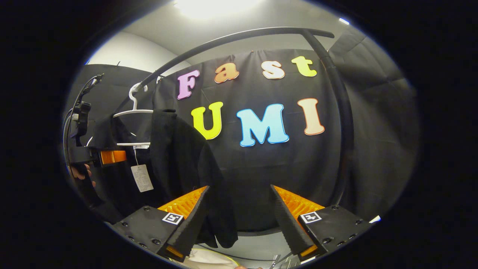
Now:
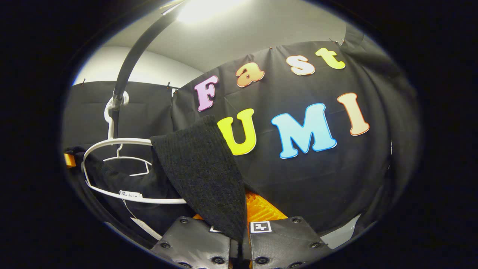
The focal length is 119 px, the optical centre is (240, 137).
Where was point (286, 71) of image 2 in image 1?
[259, 74]
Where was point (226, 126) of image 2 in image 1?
[198, 114]
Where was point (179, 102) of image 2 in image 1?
[162, 89]
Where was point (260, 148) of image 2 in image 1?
[224, 136]
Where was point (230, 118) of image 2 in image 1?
[203, 108]
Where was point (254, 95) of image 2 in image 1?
[227, 91]
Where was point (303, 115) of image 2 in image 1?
[263, 112]
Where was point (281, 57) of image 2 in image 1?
[258, 61]
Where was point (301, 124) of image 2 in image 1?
[261, 120]
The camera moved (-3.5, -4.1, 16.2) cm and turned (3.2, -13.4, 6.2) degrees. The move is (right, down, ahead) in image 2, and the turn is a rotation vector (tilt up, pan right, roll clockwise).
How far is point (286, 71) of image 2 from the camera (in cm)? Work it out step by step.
Same point in image 1: (259, 74)
Lens distortion: too large to triangulate
Depth: about 68.1 cm
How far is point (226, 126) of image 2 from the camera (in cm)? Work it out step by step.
Same point in image 1: (198, 114)
Lens distortion: small
Corrected for the turn = (198, 114) rotated by (-3.2, 13.4, -6.2) degrees = (226, 125)
Disparity in y = 125 - 126 = -1 px, too small to triangulate
Depth: about 84.5 cm
